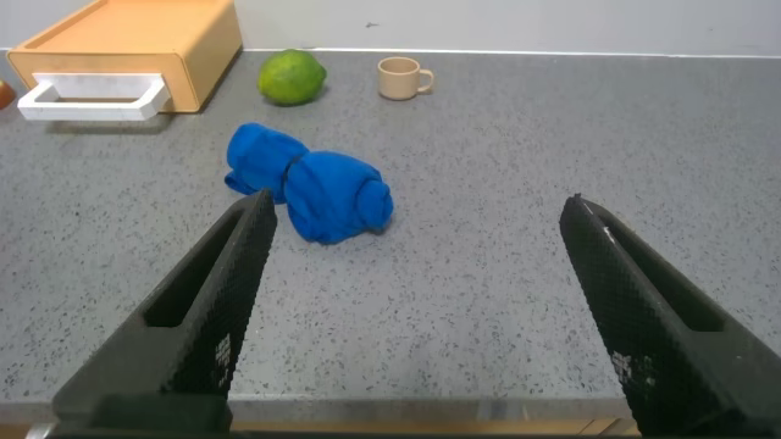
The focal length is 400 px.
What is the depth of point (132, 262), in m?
0.33
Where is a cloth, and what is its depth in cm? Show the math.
Position in the image: (334, 193)
Endpoints: (293, 224), (319, 152)
Size in the image = √((319 - 293)² + (224 - 152)²) = 77 px
True size ≈ 6.9 cm
Distance from the camera = focal length · true size / size in the image = 400 · 6.9 / 77 = 35.8 cm
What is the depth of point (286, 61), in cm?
48.0
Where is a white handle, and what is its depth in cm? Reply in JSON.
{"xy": [88, 85], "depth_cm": 46.4}
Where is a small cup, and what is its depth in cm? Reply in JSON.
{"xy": [399, 68], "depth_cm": 53.4}
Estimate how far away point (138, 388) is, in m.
0.06
